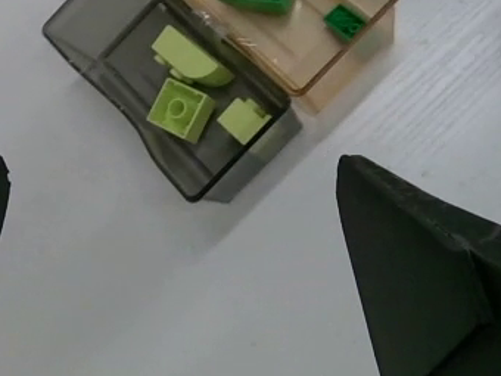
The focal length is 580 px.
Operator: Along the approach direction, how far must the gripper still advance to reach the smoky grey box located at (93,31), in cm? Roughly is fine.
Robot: Along the gripper's pointing direction, the smoky grey box located at (93,31) lies ahead of the fingertips by 22 cm.
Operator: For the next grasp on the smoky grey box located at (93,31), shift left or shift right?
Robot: Aligning the TCP with the smoky grey box located at (93,31) requires a shift to the left.
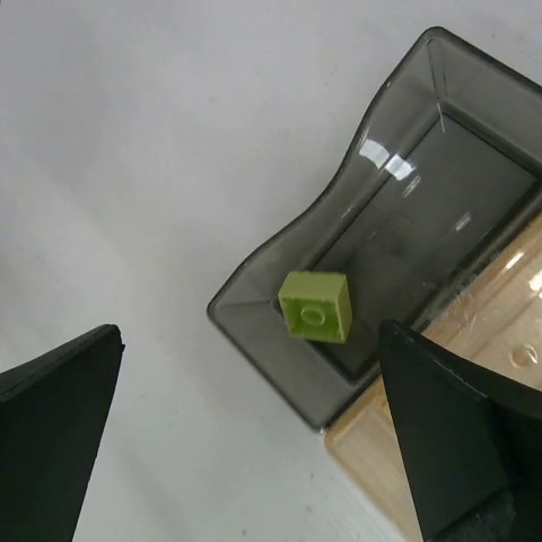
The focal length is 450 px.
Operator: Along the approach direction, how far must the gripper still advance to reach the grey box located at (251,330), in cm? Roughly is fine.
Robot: Along the gripper's pointing direction, the grey box located at (251,330) lies ahead of the fingertips by 4 cm.
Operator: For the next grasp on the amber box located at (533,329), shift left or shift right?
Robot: Aligning the TCP with the amber box located at (533,329) requires a shift to the right.
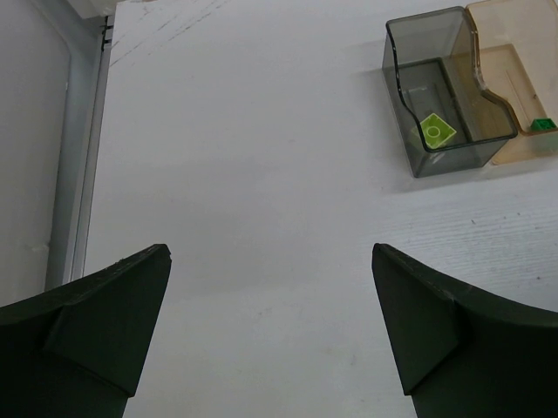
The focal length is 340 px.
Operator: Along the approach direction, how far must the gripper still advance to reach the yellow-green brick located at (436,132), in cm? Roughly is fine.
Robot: Along the gripper's pointing direction, the yellow-green brick located at (436,132) lies ahead of the fingertips by 20 cm.
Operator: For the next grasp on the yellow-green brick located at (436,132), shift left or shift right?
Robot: Aligning the TCP with the yellow-green brick located at (436,132) requires a shift to the right.
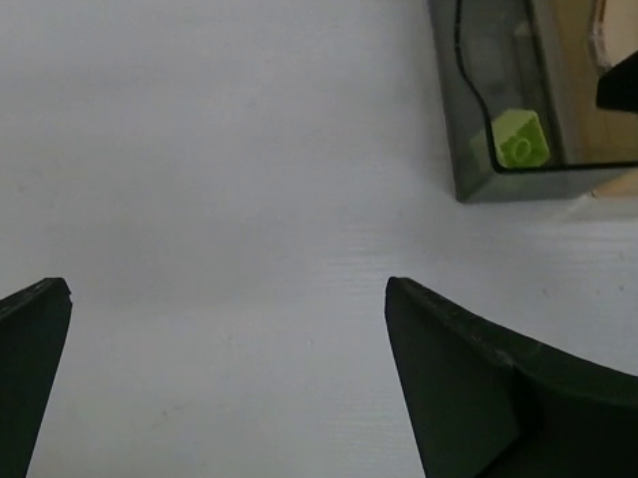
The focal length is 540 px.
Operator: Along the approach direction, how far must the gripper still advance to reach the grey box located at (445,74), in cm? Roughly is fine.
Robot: Along the gripper's pointing direction, the grey box lies ahead of the fingertips by 21 cm.
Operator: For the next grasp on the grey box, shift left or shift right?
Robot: Aligning the TCP with the grey box requires a shift to the right.
